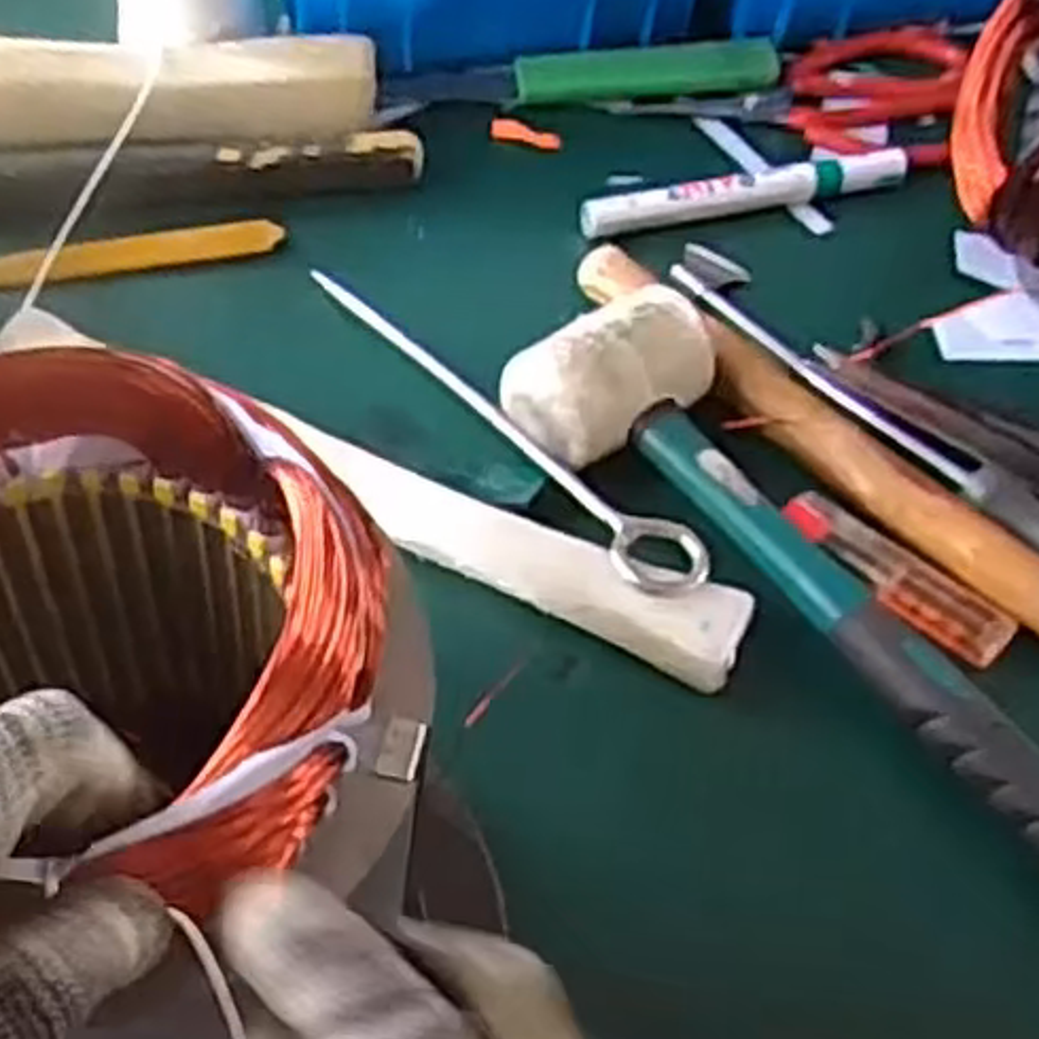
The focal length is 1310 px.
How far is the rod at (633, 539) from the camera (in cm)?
48.5
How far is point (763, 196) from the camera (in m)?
0.555
